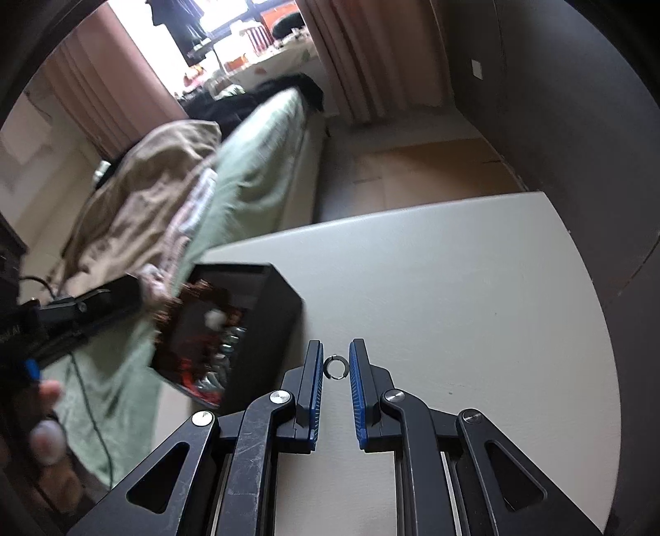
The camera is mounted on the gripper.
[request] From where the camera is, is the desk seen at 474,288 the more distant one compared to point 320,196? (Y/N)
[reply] N
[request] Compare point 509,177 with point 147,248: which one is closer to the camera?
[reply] Point 147,248, by the look of it.
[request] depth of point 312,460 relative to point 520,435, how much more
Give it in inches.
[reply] Around 1.7 inches deeper.
